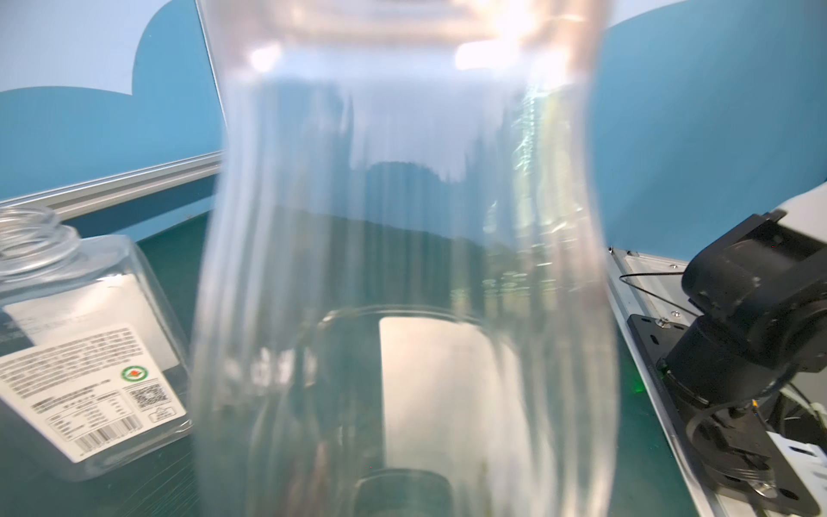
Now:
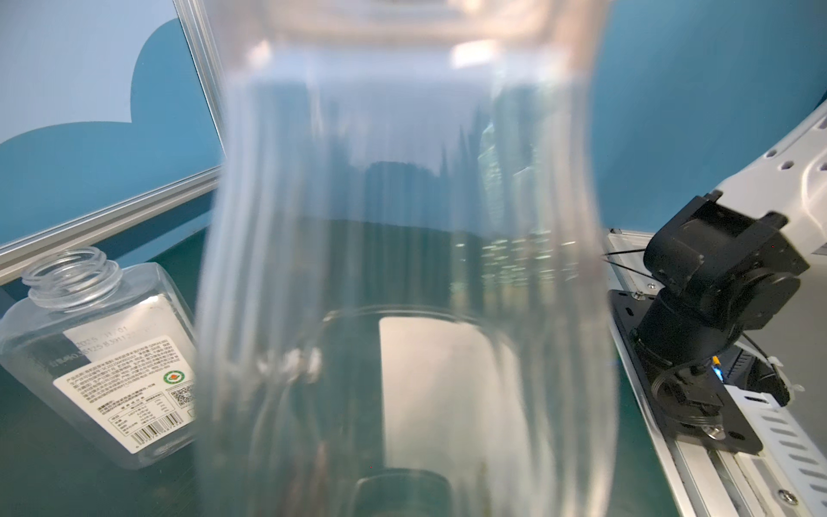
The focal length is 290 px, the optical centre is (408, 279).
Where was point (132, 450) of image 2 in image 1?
[75, 458]
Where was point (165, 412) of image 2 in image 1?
[121, 414]
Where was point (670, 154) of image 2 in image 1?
[696, 176]
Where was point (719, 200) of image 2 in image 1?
[781, 221]
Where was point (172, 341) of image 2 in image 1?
[135, 330]
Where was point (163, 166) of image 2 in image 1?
[162, 145]
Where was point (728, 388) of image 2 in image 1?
[771, 435]
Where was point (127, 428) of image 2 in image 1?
[70, 432]
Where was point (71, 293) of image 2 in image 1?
[8, 258]
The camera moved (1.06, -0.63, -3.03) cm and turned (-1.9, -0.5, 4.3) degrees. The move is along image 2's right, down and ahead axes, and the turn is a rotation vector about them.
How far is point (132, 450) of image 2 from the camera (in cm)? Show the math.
Same point in image 1: (75, 458)
Lens distortion: small, but non-square pixels can throw off triangulation
Depth ≈ 19.4 cm
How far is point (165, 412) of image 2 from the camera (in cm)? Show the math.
Same point in image 1: (121, 414)
Lens distortion: small, but non-square pixels can throw off triangulation
Depth ≈ 19.6 cm
